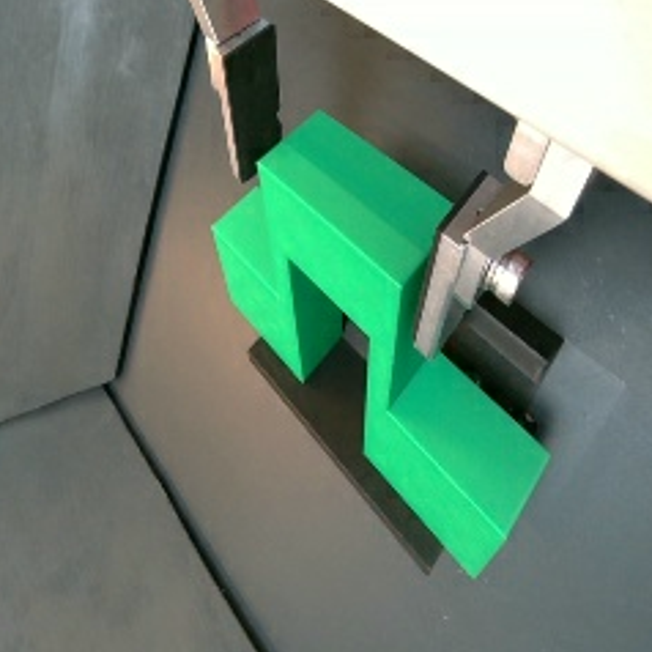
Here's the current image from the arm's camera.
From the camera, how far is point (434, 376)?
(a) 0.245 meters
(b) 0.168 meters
b
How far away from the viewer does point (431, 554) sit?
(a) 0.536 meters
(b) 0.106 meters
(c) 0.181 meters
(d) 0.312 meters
c
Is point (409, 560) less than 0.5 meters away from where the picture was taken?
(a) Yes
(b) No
a
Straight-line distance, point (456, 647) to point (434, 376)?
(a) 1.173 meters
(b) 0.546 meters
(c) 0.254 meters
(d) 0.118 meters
d
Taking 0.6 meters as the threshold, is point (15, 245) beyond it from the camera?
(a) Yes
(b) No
b
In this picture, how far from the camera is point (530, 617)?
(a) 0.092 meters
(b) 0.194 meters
b
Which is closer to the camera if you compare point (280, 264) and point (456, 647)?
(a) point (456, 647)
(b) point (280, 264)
b
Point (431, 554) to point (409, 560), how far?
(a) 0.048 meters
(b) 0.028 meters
a
